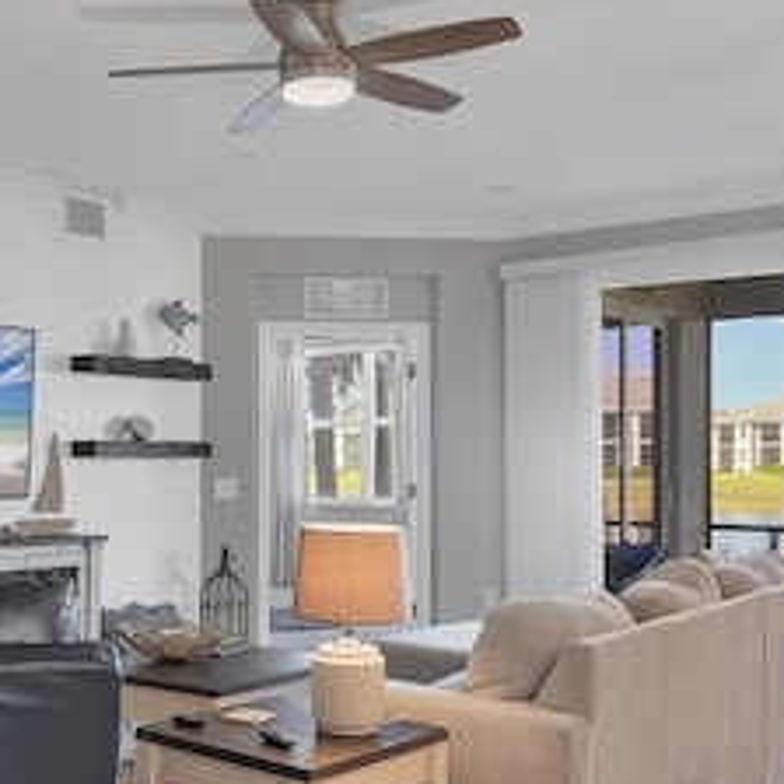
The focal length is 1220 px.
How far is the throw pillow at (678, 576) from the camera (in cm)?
398.4
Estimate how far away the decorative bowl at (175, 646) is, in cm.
418.4
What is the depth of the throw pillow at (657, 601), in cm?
364.5
